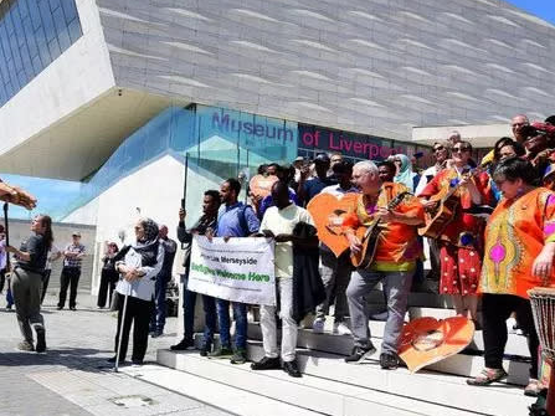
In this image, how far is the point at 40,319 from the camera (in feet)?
21.9

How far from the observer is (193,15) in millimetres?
21751

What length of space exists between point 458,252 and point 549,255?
1.82 m

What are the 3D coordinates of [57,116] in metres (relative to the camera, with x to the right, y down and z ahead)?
(-10.64, -4.46, 24.13)

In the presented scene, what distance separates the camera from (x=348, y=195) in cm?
625

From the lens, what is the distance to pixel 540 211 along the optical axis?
4.02 m

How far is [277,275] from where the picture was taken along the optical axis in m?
5.32

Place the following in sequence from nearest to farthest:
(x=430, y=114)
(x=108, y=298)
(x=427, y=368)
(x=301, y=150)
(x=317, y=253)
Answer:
(x=427, y=368)
(x=317, y=253)
(x=108, y=298)
(x=301, y=150)
(x=430, y=114)

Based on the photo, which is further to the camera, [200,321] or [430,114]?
[430,114]

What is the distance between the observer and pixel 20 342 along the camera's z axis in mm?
7067

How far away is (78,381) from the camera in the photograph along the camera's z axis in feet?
16.0

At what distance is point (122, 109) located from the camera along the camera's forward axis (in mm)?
22664

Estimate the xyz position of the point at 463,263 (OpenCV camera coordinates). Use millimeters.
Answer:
(1707, 527, 5135)

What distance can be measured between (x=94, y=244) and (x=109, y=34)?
998 cm

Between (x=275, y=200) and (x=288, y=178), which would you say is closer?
(x=275, y=200)

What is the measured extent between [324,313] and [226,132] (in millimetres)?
13597

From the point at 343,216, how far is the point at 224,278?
1537 millimetres

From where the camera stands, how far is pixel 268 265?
17.4ft

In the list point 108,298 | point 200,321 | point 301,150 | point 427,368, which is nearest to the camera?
point 427,368

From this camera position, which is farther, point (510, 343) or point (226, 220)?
point (226, 220)

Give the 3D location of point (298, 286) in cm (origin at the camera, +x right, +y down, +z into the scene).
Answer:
(20, 80, 534)

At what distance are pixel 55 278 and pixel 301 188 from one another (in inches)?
677

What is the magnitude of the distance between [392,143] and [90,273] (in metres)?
16.5
